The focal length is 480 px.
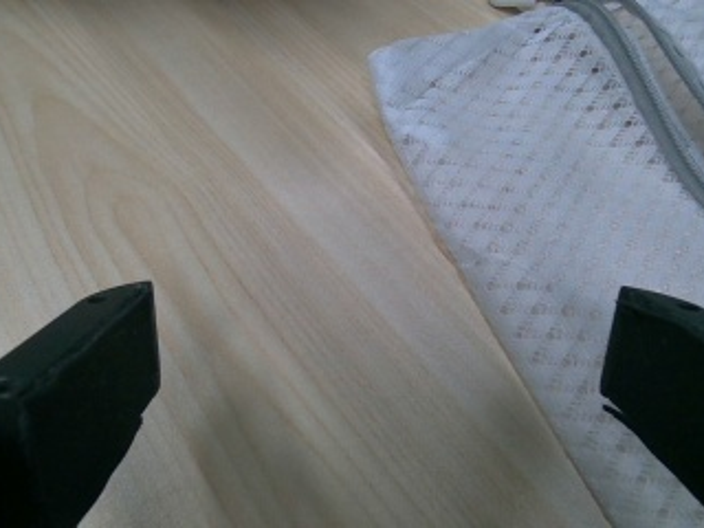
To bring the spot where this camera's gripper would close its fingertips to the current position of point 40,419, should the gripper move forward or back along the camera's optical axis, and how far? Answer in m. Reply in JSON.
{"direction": "back", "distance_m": 0.059}

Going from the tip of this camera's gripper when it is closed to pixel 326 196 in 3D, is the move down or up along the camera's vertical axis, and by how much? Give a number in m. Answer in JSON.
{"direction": "up", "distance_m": 0.026}

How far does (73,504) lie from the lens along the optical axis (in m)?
0.060

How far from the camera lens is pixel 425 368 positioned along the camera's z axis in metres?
0.118

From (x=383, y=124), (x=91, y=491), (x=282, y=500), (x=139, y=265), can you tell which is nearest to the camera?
(x=91, y=491)

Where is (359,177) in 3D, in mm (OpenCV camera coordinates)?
(2, -26, 142)

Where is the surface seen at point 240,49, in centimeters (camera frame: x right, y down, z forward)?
(-3.9, -7.4, 16.4)

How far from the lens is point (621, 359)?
8.4 centimetres

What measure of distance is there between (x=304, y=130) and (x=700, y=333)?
11.4cm

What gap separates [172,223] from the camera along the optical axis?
131mm

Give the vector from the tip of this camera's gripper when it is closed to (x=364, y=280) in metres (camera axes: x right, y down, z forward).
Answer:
(-0.001, -0.002, 0.014)

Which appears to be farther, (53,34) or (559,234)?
(53,34)

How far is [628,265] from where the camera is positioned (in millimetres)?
132

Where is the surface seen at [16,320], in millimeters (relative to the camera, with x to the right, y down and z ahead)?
(-85, 14, 116)

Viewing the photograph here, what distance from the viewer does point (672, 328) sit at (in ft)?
0.243

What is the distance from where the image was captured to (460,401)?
0.115 m

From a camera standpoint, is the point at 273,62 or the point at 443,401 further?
the point at 273,62

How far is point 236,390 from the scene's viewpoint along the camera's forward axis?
11.2 centimetres

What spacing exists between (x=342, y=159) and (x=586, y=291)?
77mm

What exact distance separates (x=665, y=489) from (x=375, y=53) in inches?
5.66

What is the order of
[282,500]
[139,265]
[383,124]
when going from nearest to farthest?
[282,500], [139,265], [383,124]

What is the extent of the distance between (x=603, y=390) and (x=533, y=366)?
0.027m

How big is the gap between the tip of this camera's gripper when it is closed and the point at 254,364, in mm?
33

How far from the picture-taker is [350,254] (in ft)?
0.428

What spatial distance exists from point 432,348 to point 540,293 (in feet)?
0.107
